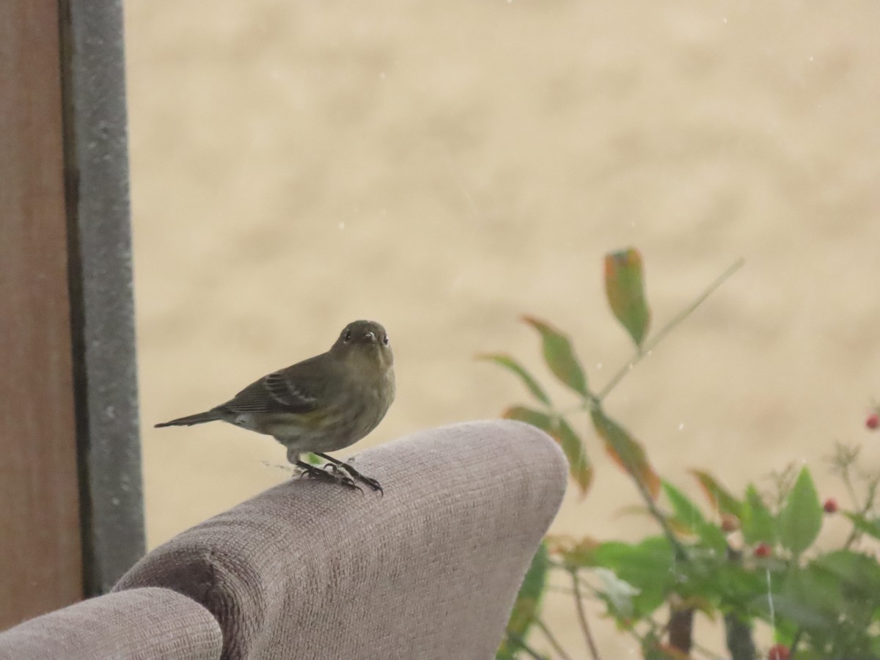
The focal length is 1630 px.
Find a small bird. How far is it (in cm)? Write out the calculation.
Pixel: (320, 401)
Edges: (158, 427), (393, 371)
Span in the image = √((393 - 158)² + (427 - 371)²) = 242 px
Actual span ≈ 9.6 cm
Distance from the camera = focal length × actual span / span in the image = 1630 × 9.6 / 242 = 64.7 cm
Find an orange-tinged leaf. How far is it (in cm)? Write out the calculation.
Pixel: (628, 292)
Edges: (619, 251), (639, 346)
Span in the image = √((639 - 619)² + (346 - 251)²) = 97 px
Actual span ≈ 5.3 cm
Distance from the camera = focal length × actual span / span in the image = 1630 × 5.3 / 97 = 89.1 cm
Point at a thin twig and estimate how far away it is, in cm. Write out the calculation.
Pixel: (668, 329)
Edges: (595, 397), (743, 259)
Span in the image = √((743 - 595)² + (397 - 259)²) = 202 px
Actual span ≈ 11.5 cm
Distance from the camera = focal length × actual span / span in the image = 1630 × 11.5 / 202 = 92.8 cm
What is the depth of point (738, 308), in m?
0.931
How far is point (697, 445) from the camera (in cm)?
94.7
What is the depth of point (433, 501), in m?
0.624
